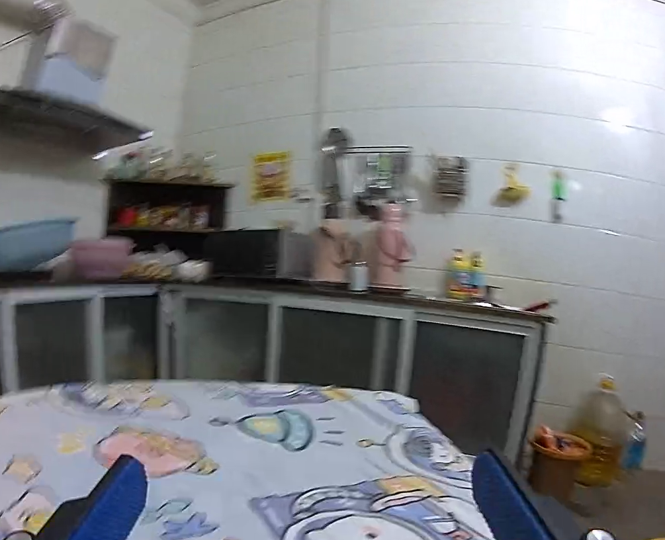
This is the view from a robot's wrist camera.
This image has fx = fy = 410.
The surface at [237, 165] sits deeper in the scene than the surface at [429, 272], by 0.47 m.
The surface at [645, 412] has a depth from the camera of 1.53 m.
distance from the surface at [237, 165] to the surface at [134, 348] is roughly 1.29 m
Measured from the camera, the farther of the surface at [493, 483] and the surface at [401, 19] is the surface at [401, 19].
